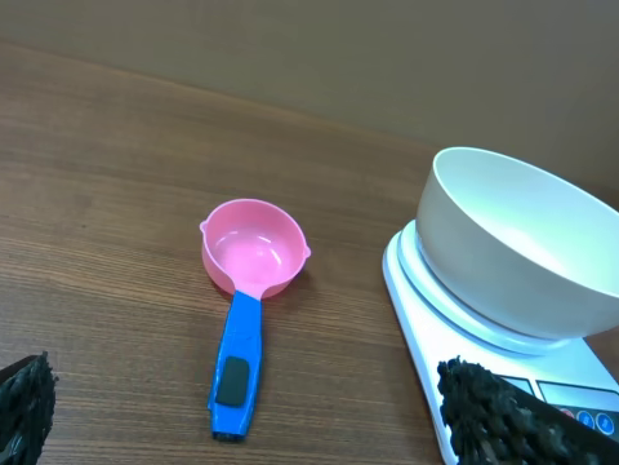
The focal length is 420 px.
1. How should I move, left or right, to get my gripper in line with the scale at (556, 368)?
right
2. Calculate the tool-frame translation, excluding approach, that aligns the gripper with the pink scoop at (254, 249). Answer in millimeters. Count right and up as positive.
(-2, -78)
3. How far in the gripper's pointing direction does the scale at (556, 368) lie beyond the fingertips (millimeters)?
145
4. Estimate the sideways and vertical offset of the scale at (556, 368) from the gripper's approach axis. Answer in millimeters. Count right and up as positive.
(206, -137)
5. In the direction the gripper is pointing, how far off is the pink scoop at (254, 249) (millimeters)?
209
